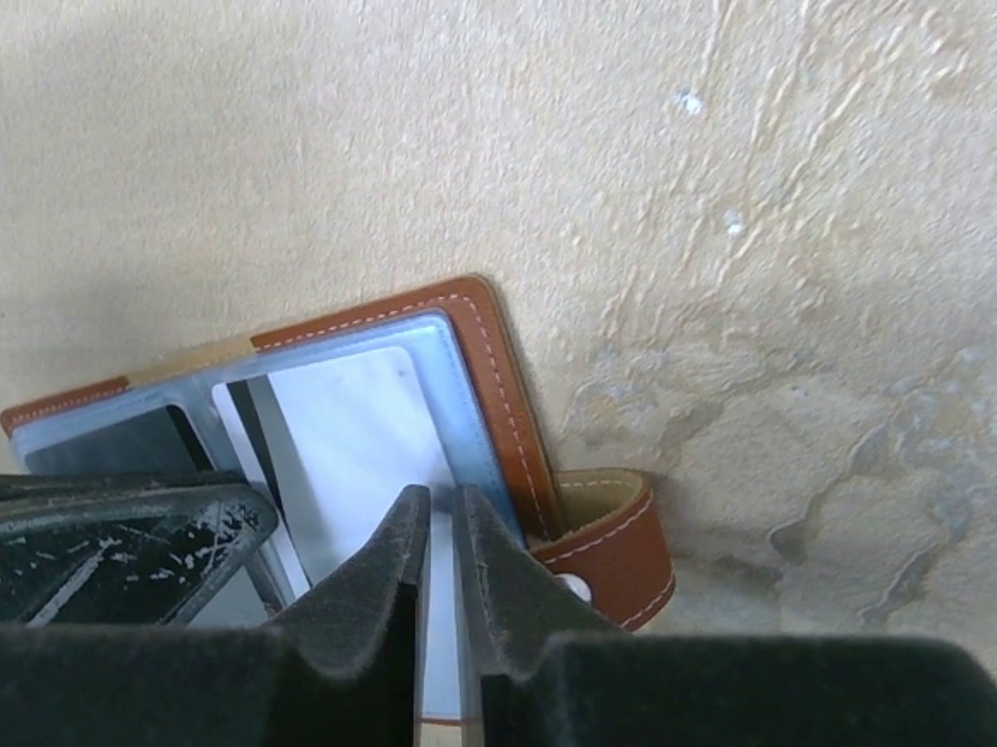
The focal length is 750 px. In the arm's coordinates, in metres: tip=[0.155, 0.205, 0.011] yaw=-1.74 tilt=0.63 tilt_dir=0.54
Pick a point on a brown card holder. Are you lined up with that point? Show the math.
Brown card holder: at (587, 519)
Spot straight below the gripper: (460, 479)
Error right in the image ≈ 0.029 m
Error up in the image ≈ 0.000 m
Image right, in the arm's axes = (cos(yaw), sin(yaw)) = (cos(-1.74), sin(-1.74)) = (-0.168, -0.986)
Image up, in the arm's axes = (-sin(yaw), cos(yaw)) = (0.986, -0.168)
Move = error right × image right + error up × image up = 0.029 × (-0.168, -0.986) + 0.000 × (0.986, -0.168) = (-0.005, -0.029) m
Target = tip + move = (0.155, 0.205) + (-0.005, -0.029) = (0.150, 0.176) m
Distance to move = √((-0.005)² + (-0.029)²) = 0.029 m
Lined up (within 0.02 m)? 0.029 ≥ 0.02, so no
